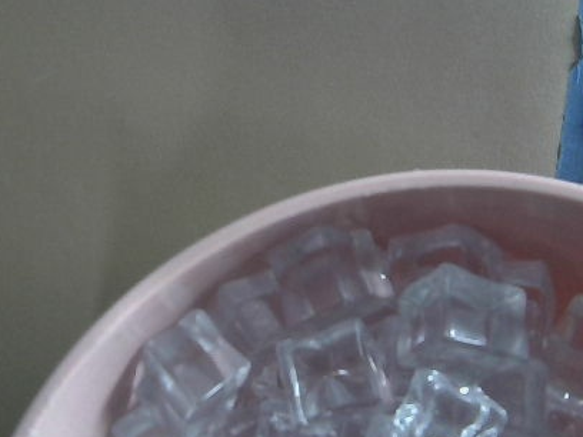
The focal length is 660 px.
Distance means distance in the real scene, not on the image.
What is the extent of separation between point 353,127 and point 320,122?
1.2 cm

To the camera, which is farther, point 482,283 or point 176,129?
point 176,129

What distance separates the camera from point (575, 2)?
9.05 inches

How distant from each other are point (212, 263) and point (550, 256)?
9.5 cm

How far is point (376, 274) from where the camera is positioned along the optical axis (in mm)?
176

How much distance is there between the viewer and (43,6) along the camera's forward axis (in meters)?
0.229

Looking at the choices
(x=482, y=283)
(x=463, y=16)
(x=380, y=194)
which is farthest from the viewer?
(x=463, y=16)

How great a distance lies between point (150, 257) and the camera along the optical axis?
231mm

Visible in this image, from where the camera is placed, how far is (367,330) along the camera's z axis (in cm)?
17.5

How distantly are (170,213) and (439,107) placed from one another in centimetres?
10.1

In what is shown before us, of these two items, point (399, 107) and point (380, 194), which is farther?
point (399, 107)

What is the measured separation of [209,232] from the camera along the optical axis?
0.758 feet

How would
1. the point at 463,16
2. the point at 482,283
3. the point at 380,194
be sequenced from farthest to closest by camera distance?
the point at 463,16, the point at 482,283, the point at 380,194

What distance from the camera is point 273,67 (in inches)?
9.05

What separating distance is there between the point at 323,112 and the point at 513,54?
70 millimetres

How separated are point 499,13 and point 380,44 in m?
0.043

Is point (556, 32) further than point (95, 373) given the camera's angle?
Yes

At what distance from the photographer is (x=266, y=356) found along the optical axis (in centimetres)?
17.8

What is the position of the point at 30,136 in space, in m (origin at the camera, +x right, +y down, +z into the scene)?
(-0.091, -0.029, 0.230)

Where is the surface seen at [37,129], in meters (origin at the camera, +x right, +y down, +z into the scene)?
(-0.089, -0.031, 0.230)

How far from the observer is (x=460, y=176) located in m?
0.133

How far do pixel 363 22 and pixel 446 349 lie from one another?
0.392ft

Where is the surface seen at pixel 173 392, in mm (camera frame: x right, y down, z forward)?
(-30, 44, 172)
